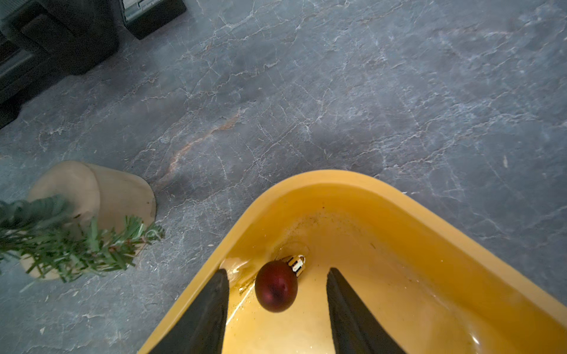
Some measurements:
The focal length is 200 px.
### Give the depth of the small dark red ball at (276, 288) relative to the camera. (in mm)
Somewhere near 121 millimeters.

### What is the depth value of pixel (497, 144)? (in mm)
Approximately 136 millimeters.

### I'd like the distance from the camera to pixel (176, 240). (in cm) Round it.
Close to 17 centimeters.

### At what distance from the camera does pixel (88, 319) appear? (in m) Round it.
Depth: 0.17 meters.

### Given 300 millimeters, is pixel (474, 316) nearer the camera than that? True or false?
true

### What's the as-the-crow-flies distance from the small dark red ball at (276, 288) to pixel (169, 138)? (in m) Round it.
Somewhere around 0.16 meters.

